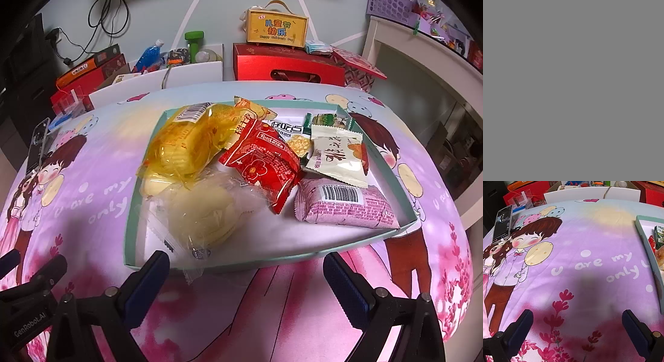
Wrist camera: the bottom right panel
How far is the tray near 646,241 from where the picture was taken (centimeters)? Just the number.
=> 18.6
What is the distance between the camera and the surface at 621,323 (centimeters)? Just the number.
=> 13.5
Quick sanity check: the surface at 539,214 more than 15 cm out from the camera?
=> Yes.
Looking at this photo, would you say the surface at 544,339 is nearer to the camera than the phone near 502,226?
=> Yes.
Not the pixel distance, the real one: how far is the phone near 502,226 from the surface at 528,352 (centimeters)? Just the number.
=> 38.0
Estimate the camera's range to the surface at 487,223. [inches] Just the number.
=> 17.9
